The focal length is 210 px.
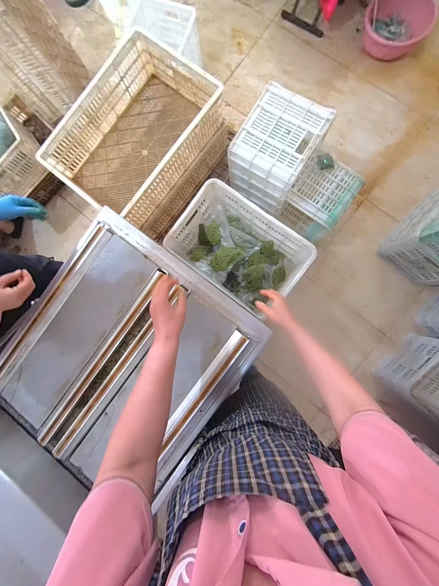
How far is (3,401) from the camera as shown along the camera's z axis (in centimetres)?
62.0

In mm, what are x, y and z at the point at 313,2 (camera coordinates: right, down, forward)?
(574, -1765, 1258)

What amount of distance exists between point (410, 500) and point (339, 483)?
2.41 inches

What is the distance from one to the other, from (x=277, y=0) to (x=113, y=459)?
241.4 centimetres

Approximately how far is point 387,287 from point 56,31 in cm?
244.8

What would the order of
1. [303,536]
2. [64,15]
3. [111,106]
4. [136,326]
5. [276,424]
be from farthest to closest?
[64,15]
[111,106]
[136,326]
[276,424]
[303,536]

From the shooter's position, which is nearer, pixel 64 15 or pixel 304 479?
pixel 304 479

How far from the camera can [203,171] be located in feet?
3.35

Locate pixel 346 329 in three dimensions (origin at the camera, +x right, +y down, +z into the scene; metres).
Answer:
(0.775, 0.225, 1.261)

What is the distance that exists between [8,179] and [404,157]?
2.21m

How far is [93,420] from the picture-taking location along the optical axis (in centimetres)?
58.8

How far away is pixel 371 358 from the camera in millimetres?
1251

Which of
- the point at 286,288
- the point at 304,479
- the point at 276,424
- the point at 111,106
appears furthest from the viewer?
the point at 111,106

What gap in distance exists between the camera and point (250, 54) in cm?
134.5

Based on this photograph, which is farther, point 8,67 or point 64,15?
point 64,15

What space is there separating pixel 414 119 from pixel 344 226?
0.73m

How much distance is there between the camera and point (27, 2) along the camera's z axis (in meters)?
1.00

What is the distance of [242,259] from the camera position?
0.94 metres

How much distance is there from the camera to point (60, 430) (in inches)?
23.90

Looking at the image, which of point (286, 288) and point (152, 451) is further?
point (286, 288)

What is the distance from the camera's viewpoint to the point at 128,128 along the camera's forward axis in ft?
3.09

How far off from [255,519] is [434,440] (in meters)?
1.83

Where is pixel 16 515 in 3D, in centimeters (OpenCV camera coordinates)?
(-48.9, 53.7, 49.9)
